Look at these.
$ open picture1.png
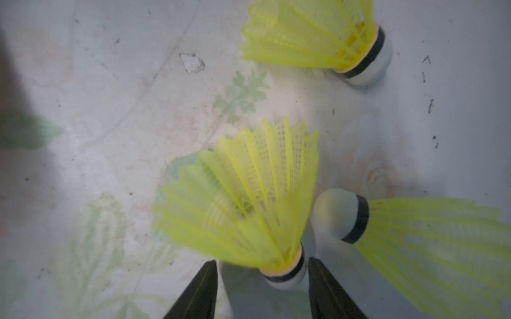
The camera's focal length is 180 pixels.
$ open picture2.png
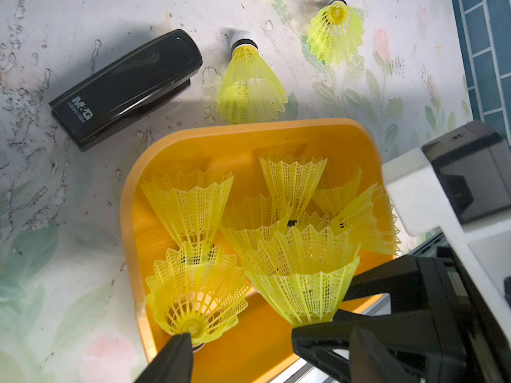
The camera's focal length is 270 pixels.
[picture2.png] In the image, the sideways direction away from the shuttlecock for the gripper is left.
